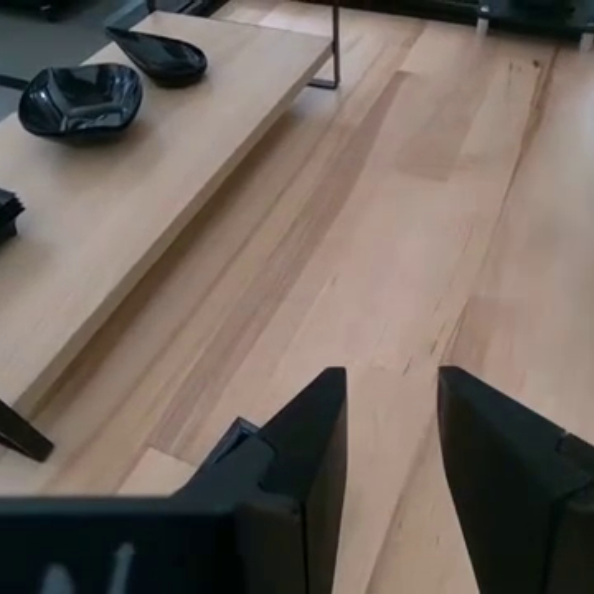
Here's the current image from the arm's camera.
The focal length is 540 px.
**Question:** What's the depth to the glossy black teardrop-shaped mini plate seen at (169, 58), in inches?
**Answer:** 16.7

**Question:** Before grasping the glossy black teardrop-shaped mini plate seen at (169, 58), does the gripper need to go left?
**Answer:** yes

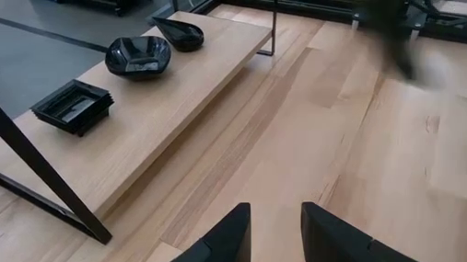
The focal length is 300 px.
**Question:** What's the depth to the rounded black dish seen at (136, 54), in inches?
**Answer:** 15.8

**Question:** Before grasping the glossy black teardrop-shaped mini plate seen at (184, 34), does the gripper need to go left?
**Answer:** yes

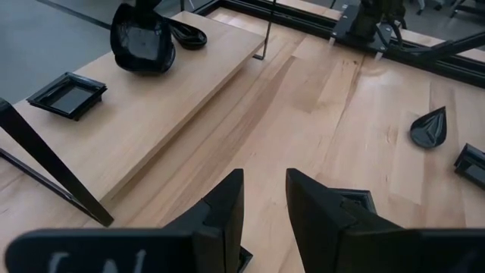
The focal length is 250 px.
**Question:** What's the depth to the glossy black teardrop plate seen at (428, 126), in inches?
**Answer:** 15.4

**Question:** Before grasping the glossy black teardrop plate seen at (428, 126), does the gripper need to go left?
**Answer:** no

